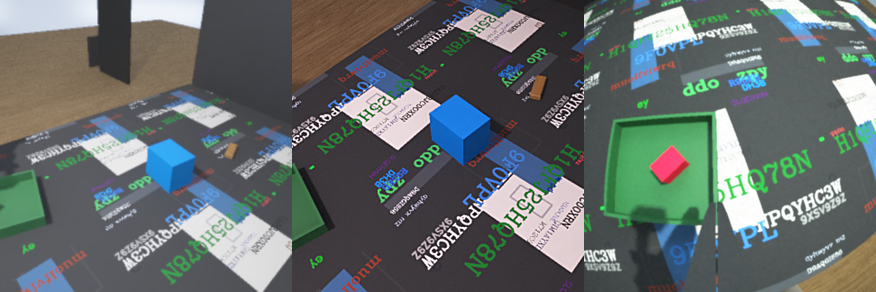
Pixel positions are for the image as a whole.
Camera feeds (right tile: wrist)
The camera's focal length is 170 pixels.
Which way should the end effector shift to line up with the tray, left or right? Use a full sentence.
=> The lateral correction needed for the tray is to the left.
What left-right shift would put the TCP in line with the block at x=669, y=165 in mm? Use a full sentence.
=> I need to move sideways to line up with the block at x=669, y=165, and the move is 52 millimeters left.
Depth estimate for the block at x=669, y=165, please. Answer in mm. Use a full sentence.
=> The z-distance from the camera to the block at x=669, y=165 is 191 millimeters.
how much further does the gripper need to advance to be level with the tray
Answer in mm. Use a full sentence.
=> The tray lies ahead of the gripper tips, along the gripper axis, by 78 millimeters.
